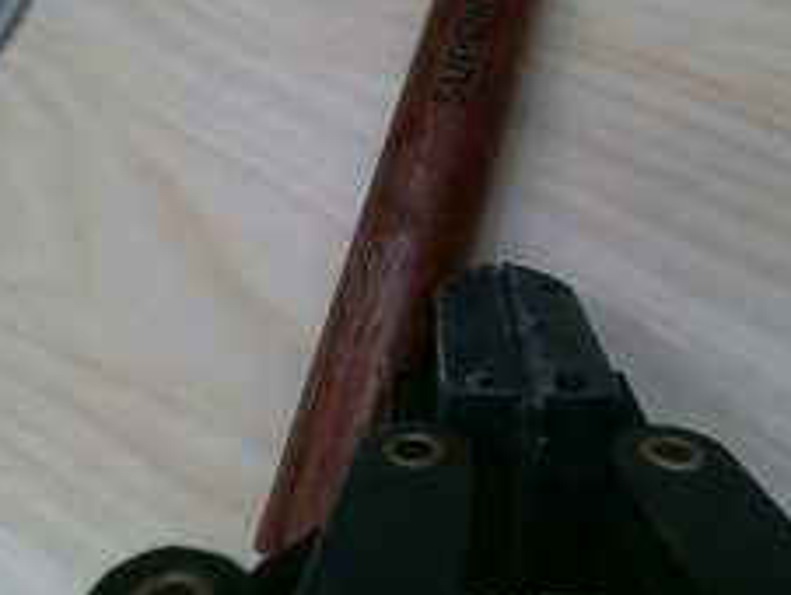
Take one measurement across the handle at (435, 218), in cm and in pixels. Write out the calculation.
Real span ≈ 1.4 cm
Edge pixels: (369, 197), (472, 230)
Apparent span = √((472 - 369)² + (230 - 197)²) = 108 px
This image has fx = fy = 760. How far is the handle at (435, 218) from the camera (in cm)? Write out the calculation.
Depth = focal length × real span / apparent span = 760 × 1.4 / 108 = 9.9 cm
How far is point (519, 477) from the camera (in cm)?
7.5
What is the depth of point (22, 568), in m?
0.11
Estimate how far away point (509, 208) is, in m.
0.13
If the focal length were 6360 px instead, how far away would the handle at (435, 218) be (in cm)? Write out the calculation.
Depth = focal length × real span / apparent span = 6360 × 1.4 / 108 = 82.4 cm
